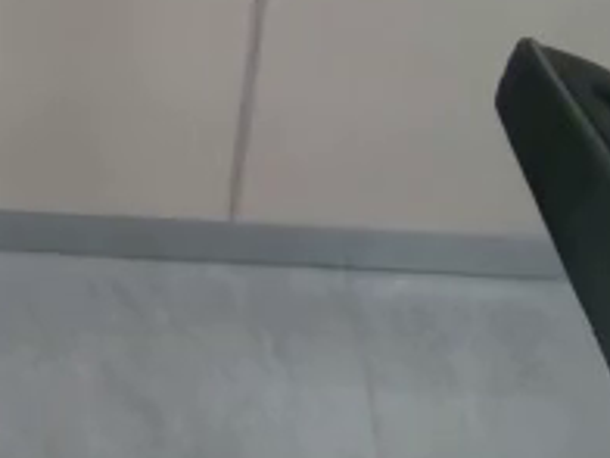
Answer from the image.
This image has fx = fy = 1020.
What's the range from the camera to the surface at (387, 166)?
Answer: 82.4 centimetres
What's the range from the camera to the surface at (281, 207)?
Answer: 84.5 centimetres
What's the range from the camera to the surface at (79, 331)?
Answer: 86.8 centimetres
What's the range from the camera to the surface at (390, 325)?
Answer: 92.9 centimetres
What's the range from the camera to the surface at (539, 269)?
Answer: 97.8 centimetres
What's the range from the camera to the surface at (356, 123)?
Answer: 78.5 centimetres
